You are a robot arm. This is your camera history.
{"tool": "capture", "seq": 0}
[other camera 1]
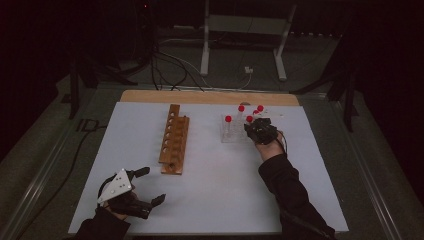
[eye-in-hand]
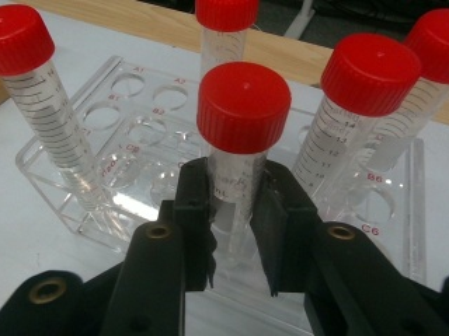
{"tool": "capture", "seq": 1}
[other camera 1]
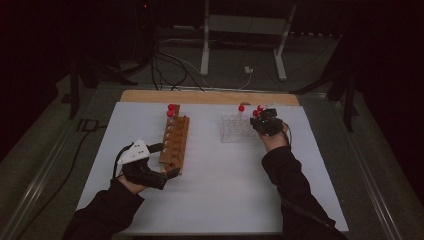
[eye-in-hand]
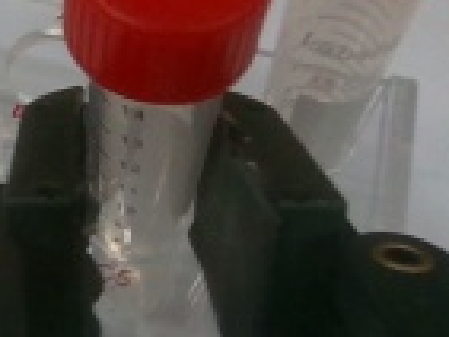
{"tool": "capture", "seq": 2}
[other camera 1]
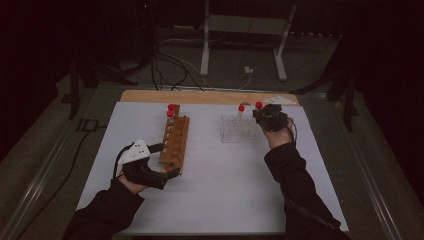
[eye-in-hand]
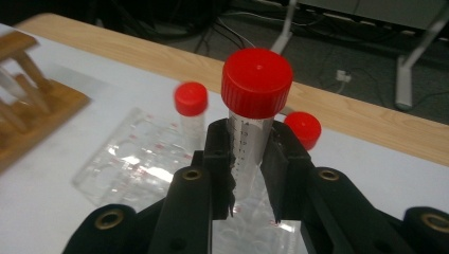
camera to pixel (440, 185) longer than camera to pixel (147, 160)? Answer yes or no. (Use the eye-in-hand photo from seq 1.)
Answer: Yes.
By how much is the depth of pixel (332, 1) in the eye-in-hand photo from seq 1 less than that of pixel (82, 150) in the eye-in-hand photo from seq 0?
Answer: 34 millimetres.
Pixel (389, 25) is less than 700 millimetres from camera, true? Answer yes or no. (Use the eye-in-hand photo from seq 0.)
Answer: No.
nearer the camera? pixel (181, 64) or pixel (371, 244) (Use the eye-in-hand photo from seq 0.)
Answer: Pixel (371, 244).
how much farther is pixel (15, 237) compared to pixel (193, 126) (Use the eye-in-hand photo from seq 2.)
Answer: Around 50 millimetres.
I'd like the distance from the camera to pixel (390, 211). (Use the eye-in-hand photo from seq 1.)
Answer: Around 121 millimetres.
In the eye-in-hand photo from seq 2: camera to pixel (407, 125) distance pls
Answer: Around 321 millimetres.
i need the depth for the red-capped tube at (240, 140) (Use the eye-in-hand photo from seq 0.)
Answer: Around 55 millimetres.
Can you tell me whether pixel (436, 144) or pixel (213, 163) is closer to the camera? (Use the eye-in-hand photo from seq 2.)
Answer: Pixel (213, 163).
